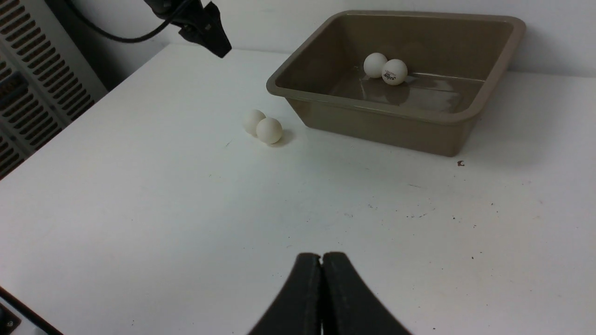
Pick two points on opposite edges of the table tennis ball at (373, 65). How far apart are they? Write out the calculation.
Actual size ≈ 4.0 cm
Opposite edges: (369, 76), (379, 53)
Apparent size = √((379 − 369)² + (76 − 53)²) = 25 px
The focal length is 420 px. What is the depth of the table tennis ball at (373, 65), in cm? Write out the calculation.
Depth = focal length × actual size / apparent size = 420 × 4.0 / 25 = 67.2 cm
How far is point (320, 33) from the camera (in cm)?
68.6
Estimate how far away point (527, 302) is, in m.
0.399
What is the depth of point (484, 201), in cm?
48.9
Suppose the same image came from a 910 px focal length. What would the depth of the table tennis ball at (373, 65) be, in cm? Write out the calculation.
Depth = focal length × actual size / apparent size = 910 × 4.0 / 25 = 145.6 cm
